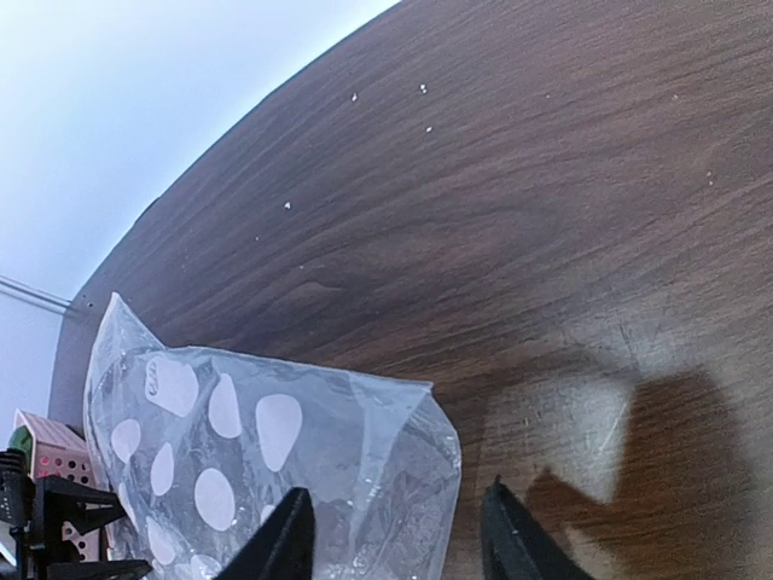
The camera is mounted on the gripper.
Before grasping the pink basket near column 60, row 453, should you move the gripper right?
no
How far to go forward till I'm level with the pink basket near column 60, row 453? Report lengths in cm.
Around 13.5 cm to go.
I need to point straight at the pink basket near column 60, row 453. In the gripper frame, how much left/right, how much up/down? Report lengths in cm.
It's 33.0 cm to the left and 17.9 cm down.
